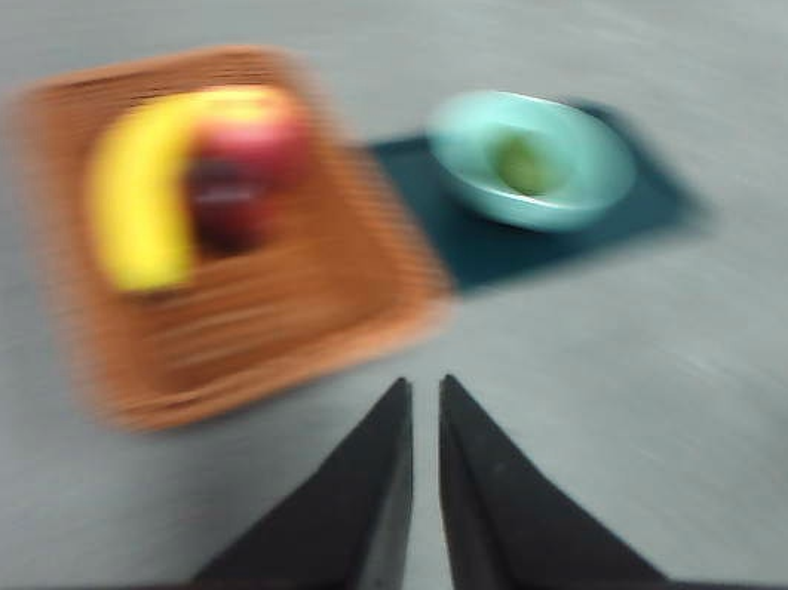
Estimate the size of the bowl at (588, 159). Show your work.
True span ≈ 17.8 cm
Opposite edges: (427, 137), (629, 187)
Span in the image = √((629 − 427)² + (187 − 137)²) = 208 px
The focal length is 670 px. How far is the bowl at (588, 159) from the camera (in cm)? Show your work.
Depth = focal length × true span / span in the image = 670 × 17.8 / 208 = 57.3 cm
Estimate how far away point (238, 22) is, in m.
0.672
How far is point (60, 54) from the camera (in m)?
0.608
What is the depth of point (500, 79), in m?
0.661
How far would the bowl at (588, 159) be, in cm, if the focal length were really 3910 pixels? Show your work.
Depth = focal length × true span / span in the image = 3910 × 17.8 / 208 = 334.6 cm
